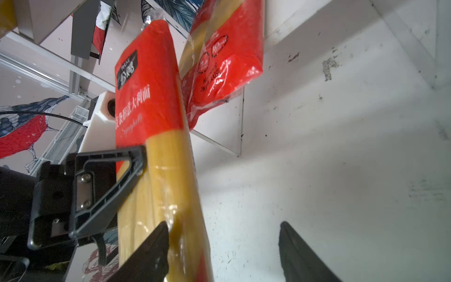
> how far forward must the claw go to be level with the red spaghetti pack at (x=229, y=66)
6.9 centimeters
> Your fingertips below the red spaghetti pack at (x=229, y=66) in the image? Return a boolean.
True
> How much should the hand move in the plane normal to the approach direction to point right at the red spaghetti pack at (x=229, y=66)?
0.5 centimeters right and 7.9 centimeters up
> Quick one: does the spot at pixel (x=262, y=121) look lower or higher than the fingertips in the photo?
Higher
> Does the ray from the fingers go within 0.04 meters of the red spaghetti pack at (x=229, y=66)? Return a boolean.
False
